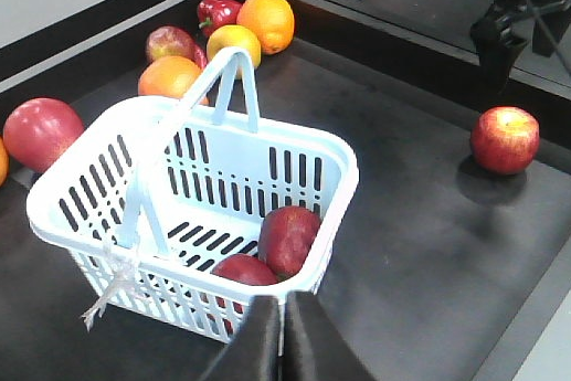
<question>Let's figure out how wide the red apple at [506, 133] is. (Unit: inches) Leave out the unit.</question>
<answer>2.9</answer>
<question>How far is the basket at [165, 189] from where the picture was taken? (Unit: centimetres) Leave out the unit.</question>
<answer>65.4</answer>
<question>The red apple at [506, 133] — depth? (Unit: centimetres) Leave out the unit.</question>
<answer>63.8</answer>
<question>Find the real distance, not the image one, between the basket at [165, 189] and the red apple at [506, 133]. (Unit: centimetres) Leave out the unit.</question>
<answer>40.8</answer>
